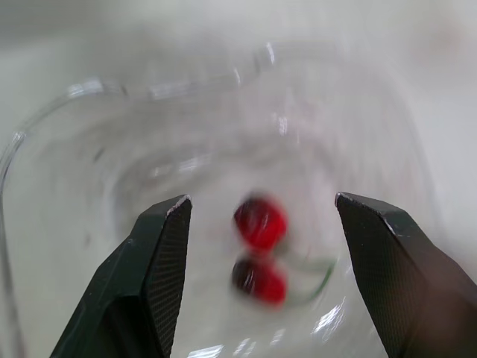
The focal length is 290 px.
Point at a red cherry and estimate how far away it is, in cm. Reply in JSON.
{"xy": [261, 220], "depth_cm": 18.1}
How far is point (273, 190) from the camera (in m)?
0.18
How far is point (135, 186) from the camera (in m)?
0.18
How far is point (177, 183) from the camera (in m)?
0.18
